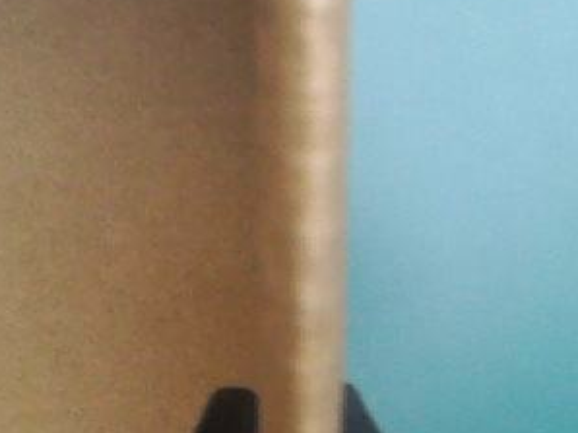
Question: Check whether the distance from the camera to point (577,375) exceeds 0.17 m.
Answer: Yes.

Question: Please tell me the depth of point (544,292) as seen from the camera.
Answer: 0.228 m.

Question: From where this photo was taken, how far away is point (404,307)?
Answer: 0.226 m.

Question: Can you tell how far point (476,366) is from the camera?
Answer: 0.228 m.

